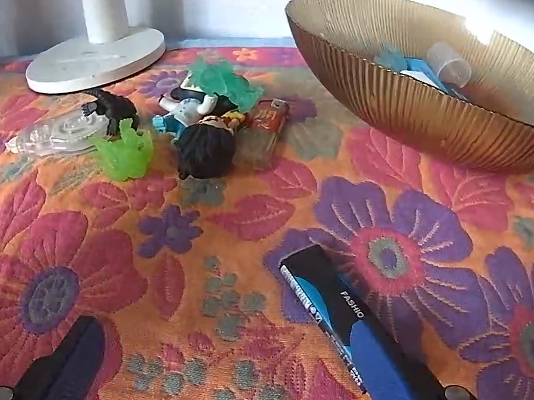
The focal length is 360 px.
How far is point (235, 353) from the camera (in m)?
0.135
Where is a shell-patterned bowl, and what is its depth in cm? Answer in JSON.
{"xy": [426, 111], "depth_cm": 15.4}
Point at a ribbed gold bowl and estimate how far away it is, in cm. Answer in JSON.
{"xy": [456, 113], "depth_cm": 14.2}
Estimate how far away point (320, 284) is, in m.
0.143
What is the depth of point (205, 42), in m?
0.362
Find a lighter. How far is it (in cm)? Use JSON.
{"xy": [268, 134], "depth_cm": 22.4}
